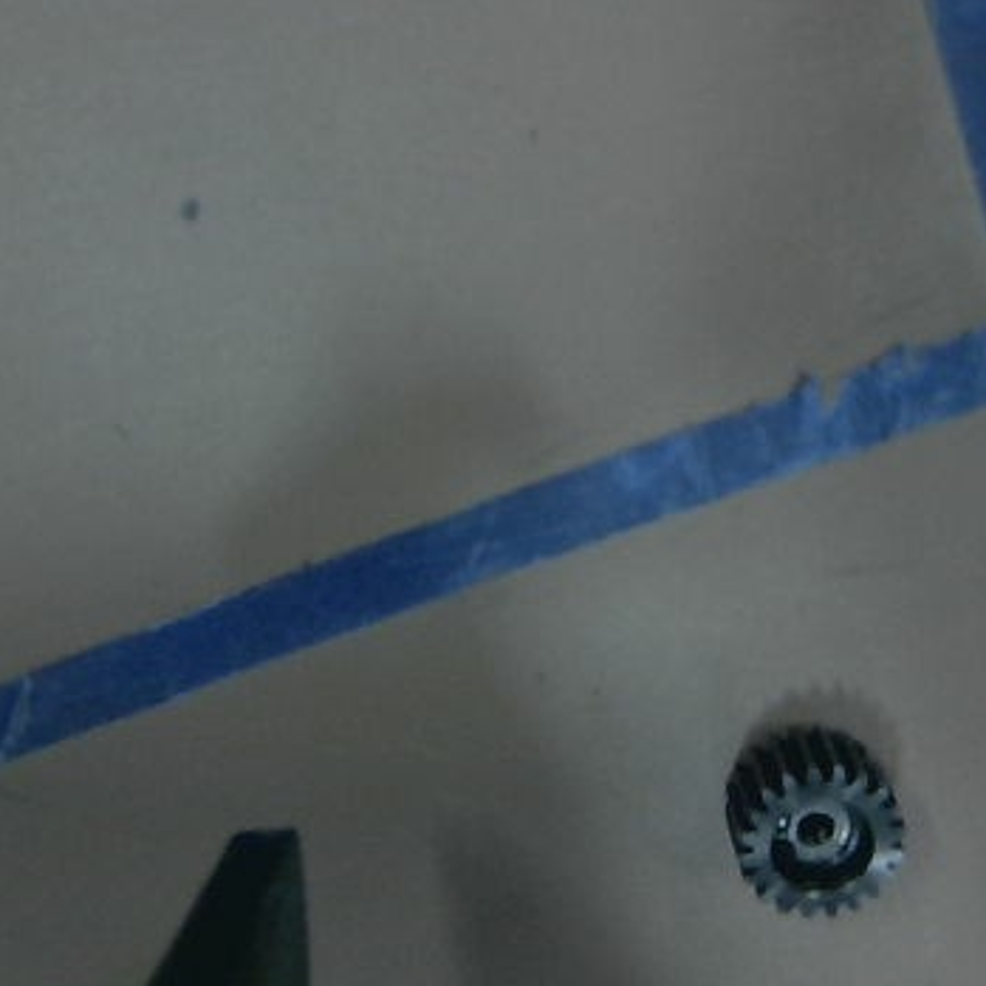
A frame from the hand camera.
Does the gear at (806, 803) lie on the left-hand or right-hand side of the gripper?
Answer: Right.
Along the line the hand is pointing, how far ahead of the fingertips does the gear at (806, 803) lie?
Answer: 0.011 m.
